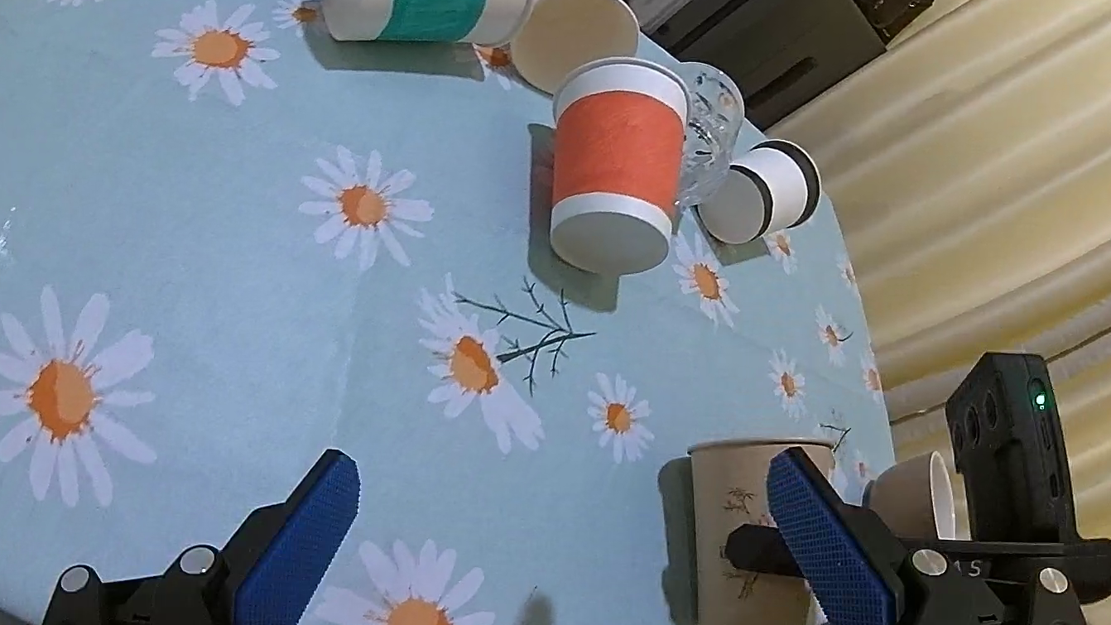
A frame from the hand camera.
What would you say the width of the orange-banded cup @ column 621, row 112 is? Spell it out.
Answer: Six centimetres
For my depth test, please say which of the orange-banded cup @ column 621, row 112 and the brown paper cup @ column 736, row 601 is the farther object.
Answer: The orange-banded cup
